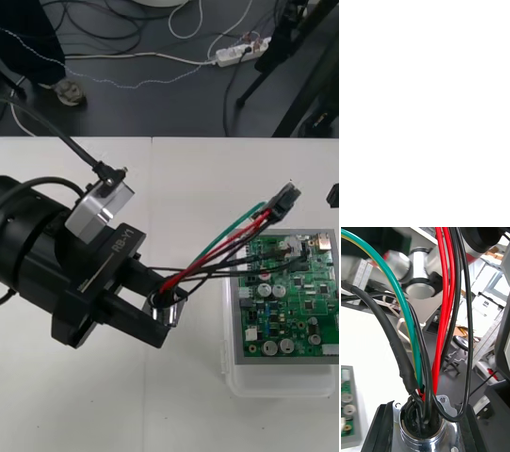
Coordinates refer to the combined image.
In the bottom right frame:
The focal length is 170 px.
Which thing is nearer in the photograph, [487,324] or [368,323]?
[368,323]

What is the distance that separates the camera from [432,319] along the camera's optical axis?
123.10 inches

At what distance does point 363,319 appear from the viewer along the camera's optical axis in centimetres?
89.9

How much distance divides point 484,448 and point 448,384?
2.213 metres

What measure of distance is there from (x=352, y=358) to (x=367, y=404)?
0.635ft

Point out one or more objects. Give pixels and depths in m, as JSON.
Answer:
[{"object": "flanged socket", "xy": [425, 439], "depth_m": 0.090}]

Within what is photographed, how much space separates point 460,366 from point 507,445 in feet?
8.560

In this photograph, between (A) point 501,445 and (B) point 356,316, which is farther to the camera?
(B) point 356,316

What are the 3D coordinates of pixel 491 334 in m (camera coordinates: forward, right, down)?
(2.454, 0.987, -0.077)

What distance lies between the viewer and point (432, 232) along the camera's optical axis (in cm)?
240.5

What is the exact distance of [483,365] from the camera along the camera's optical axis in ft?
8.587

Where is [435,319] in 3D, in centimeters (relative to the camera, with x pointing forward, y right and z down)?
(317.2, 18.7, -37.5)

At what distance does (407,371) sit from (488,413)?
0.279 meters

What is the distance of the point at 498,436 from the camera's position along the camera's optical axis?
274mm

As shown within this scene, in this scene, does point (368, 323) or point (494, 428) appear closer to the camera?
point (494, 428)

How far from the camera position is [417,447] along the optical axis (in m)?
0.089

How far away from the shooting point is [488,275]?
3.223 m

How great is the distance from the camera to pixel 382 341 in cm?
81.0
